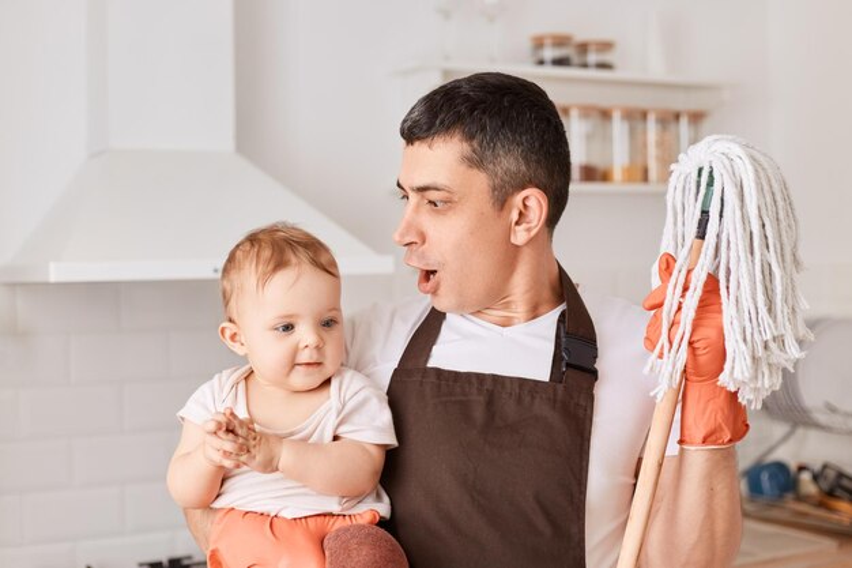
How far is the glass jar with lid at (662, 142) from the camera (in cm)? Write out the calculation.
Edges: (662, 111), (662, 183)
True span ≈ 23.0 cm
Span in pixels = 183 − 111 = 72 px
Focal length ≈ 1260 px
Distance = focal length × true span ÷ span in pixels = 1260 × 23.0 ÷ 72 = 402.5 cm
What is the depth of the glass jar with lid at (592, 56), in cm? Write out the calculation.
Edges: (575, 51), (614, 51)
True span ≈ 12.3 cm
Span in pixels = 614 − 575 = 39 px
Distance = focal length × true span ÷ span in pixels = 1260 × 12.3 ÷ 39 = 397.4 cm
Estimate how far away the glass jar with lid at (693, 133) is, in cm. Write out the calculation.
Edges: (683, 111), (683, 152)
True span ≈ 13.0 cm
Span in pixels = 152 − 111 = 41 px
Distance = focal length × true span ÷ span in pixels = 1260 × 13.0 ÷ 41 = 399.5 cm
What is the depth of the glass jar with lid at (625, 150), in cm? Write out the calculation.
Edges: (627, 109), (627, 183)
True span ≈ 23.1 cm
Span in pixels = 183 − 109 = 74 px
Distance = focal length × true span ÷ span in pixels = 1260 × 23.1 ÷ 74 = 393.3 cm
